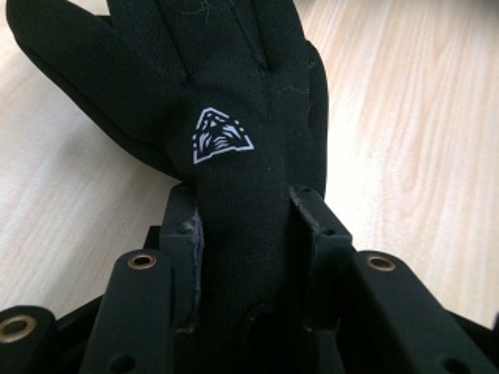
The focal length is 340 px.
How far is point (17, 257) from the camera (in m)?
0.127
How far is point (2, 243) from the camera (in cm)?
12.7
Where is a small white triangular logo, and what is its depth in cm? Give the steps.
Pixel: (220, 136)
Opposite edges: (192, 138), (239, 126)
Span in the image = √((239 − 192)² + (138 − 126)²) = 49 px
Physical span ≈ 1.3 cm
Depth = focal length × physical span / span in the image = 340 × 1.3 / 49 = 9.0 cm
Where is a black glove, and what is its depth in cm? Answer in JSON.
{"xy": [192, 77], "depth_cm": 10.5}
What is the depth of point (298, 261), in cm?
8.5
